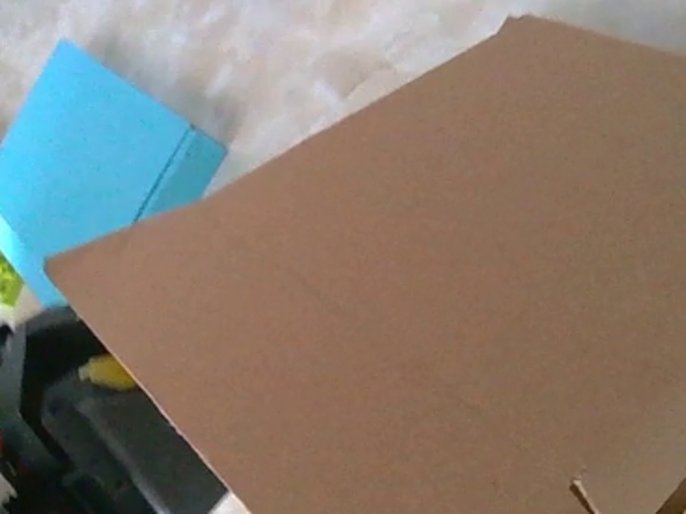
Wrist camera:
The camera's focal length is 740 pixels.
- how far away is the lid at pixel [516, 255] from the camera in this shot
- ~190 mm
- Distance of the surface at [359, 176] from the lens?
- ~225 mm
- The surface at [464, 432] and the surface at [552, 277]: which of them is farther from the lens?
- the surface at [552, 277]
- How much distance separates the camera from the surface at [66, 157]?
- ~491 mm
